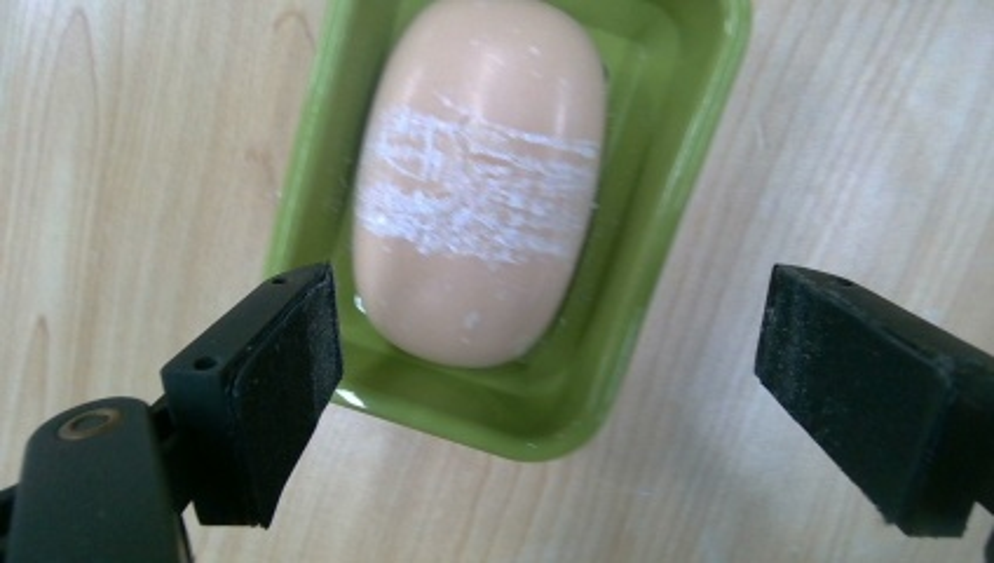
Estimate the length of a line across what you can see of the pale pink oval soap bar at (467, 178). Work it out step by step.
True size ≈ 5.3 cm
Opposite edges: (363, 159), (591, 201)
Size in pixels = sqrt((591 - 363)^2 + (201 - 159)^2) = 232 px
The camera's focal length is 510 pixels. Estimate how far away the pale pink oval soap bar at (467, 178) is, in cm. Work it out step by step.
Distance from the camera = focal length * true size / size in pixels = 510 * 5.3 / 232 = 11.7 cm
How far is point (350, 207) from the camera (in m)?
0.13
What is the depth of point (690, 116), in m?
0.11
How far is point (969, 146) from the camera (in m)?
0.14
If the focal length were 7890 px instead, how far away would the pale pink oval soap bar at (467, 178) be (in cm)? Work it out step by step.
Distance from the camera = focal length * true size / size in pixels = 7890 * 5.3 / 232 = 180.2 cm
